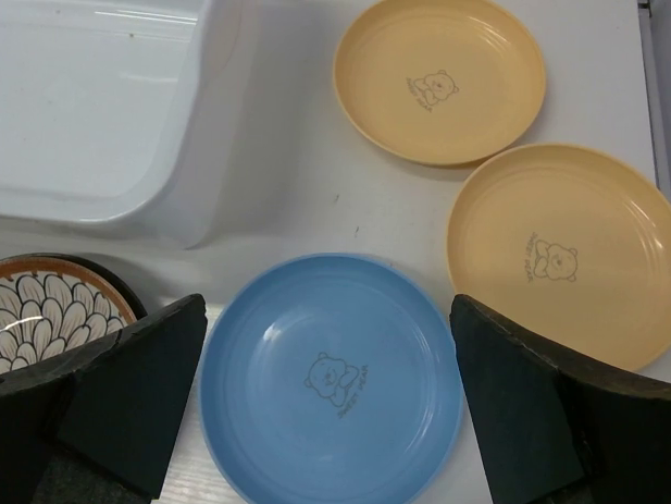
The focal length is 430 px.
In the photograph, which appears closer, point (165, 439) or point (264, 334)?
point (165, 439)

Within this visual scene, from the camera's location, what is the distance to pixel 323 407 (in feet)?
1.10

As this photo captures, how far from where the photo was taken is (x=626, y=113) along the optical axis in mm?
407

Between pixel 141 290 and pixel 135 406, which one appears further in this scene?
pixel 141 290

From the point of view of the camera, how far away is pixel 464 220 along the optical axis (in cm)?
37.0

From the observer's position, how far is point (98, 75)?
0.44m

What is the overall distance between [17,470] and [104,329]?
0.31 meters

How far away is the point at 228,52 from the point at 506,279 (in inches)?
11.22

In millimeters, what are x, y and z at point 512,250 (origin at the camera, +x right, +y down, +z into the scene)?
(153, -1, 366)

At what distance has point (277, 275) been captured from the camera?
351 millimetres

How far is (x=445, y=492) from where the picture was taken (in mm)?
318

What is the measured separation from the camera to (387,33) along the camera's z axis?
0.44m

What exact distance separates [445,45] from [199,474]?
1.481ft

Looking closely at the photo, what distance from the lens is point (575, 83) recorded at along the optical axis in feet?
1.37

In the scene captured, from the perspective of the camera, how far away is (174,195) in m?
0.27

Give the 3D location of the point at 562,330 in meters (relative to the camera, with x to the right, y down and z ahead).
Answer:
(0.186, 0.064, 0.345)

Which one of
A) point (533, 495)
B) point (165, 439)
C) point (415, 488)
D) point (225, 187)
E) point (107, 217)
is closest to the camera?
point (533, 495)

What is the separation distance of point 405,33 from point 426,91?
0.243 feet

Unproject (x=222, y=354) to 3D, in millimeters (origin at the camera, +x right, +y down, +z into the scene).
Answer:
(-90, 81, 339)

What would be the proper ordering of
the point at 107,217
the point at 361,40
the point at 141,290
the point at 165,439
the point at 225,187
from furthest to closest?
the point at 361,40
the point at 225,187
the point at 141,290
the point at 107,217
the point at 165,439

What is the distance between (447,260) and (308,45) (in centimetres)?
27.0

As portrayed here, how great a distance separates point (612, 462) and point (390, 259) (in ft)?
1.03

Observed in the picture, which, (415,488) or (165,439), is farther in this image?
(415,488)
